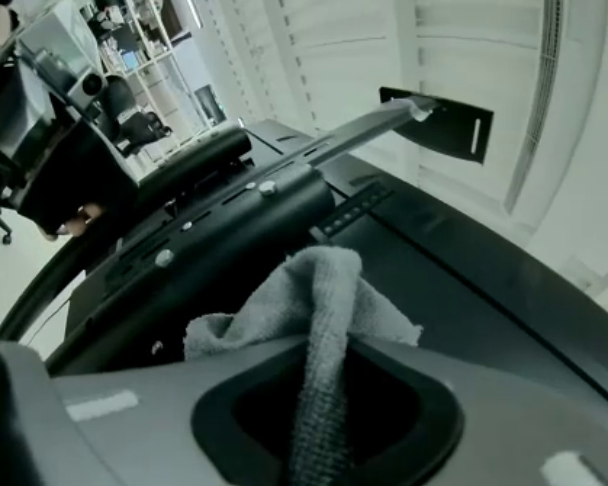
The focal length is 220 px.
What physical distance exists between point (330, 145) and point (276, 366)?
26.3 centimetres

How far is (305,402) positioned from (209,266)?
0.355 feet

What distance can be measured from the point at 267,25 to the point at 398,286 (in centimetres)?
311.5

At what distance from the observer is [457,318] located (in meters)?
0.18

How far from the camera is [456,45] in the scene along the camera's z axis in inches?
31.74

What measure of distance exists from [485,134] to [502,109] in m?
1.18

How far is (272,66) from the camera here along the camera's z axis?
2.75 meters

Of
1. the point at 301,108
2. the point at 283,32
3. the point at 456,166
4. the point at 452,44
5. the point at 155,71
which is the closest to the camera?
the point at 452,44

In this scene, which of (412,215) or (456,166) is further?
(456,166)

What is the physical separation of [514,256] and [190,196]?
46.4 centimetres

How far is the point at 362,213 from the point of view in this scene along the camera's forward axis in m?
0.28

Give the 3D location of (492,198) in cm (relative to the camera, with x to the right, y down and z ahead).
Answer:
(140.3, -32.0, 125.7)

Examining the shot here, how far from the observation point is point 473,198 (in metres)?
1.42

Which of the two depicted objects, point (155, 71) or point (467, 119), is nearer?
point (467, 119)

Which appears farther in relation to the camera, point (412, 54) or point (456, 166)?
point (456, 166)

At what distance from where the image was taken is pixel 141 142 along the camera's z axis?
98.65 inches

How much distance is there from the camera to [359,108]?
192.2 centimetres

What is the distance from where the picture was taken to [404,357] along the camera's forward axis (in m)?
0.07

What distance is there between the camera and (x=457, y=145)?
327 millimetres

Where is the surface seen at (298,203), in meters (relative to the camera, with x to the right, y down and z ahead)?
(-0.005, -0.030, 0.164)

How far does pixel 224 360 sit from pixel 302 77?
3138 millimetres

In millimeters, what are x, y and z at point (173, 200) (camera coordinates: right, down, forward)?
(-200, -60, 312)

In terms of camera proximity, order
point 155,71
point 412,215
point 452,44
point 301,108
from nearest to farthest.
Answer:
1. point 412,215
2. point 452,44
3. point 301,108
4. point 155,71
